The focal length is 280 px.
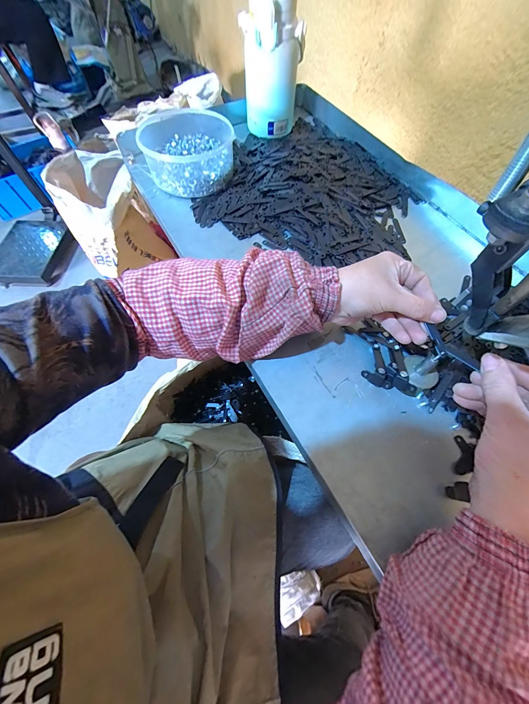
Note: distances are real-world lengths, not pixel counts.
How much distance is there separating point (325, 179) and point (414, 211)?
158 millimetres

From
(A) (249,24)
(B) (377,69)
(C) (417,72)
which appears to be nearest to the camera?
(A) (249,24)

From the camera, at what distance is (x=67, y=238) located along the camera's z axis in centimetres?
139.8

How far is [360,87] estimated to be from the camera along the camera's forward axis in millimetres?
1216

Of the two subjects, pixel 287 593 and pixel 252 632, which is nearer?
pixel 252 632

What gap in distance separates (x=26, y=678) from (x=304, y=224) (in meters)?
0.490

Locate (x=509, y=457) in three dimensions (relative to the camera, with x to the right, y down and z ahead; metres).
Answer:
(0.172, 0.074, 0.194)

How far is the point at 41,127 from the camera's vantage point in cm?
156.0

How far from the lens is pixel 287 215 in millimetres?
421

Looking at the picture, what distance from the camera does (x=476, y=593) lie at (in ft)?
0.576

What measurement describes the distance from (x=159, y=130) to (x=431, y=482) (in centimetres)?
63.7

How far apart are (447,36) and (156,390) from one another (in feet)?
4.632

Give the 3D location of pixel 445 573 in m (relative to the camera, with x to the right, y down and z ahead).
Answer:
(0.121, 0.148, 0.189)

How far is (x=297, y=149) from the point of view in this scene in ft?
1.631

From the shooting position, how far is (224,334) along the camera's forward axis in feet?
0.917

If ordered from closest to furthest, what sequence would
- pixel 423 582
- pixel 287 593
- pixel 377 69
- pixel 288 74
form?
pixel 423 582 < pixel 288 74 < pixel 287 593 < pixel 377 69

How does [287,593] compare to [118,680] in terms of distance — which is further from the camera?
[287,593]

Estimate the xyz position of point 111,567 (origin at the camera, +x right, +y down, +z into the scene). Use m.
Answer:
(-0.123, 0.173, 0.234)

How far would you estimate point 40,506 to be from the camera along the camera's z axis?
21.2cm

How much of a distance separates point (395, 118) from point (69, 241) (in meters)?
1.631

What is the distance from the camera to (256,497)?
41.7 centimetres

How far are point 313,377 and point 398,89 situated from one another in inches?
57.08

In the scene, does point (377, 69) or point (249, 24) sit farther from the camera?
point (377, 69)
